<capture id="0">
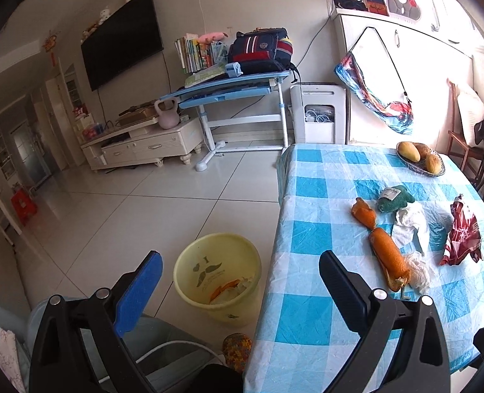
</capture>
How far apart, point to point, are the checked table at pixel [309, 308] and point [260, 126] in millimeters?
approx 1533 millimeters
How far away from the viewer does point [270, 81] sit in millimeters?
It's 871 millimeters away.
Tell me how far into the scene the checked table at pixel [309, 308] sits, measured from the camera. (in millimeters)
Depth: 171 millimeters.
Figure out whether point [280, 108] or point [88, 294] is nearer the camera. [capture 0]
Point [88, 294] is closer.
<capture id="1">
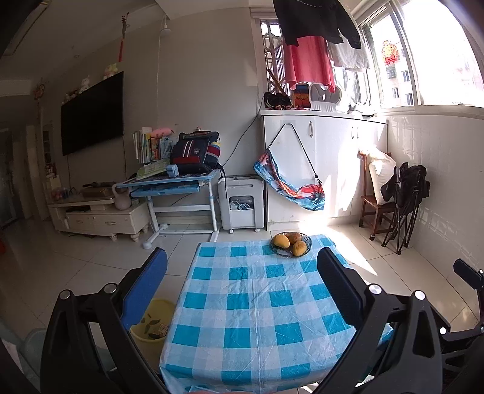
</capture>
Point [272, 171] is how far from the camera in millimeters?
Roughly 1381 millimeters from the viewpoint.
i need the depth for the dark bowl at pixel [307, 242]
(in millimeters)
That's 615 millimeters.
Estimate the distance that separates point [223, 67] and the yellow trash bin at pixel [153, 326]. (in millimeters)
I get 1911 millimeters.
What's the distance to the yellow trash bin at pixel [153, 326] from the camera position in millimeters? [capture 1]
About 605 millimeters.
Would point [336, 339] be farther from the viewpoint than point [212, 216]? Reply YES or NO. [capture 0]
NO
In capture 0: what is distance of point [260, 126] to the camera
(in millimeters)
It's 1538 millimeters away.
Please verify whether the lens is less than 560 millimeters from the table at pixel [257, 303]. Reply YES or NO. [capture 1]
YES
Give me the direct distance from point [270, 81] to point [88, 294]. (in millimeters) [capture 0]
Around 1431 millimeters.
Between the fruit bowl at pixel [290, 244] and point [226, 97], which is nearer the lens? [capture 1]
Closer: the fruit bowl at pixel [290, 244]
